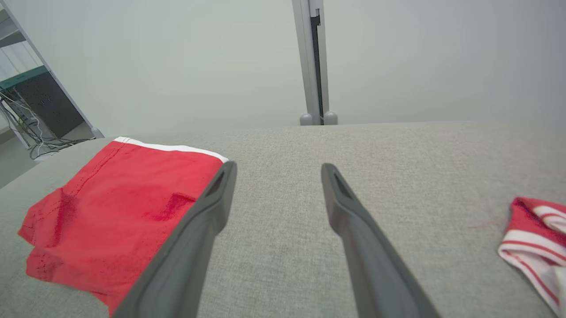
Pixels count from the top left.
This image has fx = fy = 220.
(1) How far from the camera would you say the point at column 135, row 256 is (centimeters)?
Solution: Approximately 16.4 cm.
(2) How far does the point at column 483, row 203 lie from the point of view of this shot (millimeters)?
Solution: Roughly 185 mm from the viewpoint.
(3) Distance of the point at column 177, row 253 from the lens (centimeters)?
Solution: Close to 6.1 cm.
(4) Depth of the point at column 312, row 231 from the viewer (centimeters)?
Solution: The camera is 19.2 cm from the point at column 312, row 231.
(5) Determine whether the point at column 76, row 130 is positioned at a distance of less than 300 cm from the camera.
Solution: Yes.
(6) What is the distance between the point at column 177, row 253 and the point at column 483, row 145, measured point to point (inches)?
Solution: My estimate is 13.0 in.
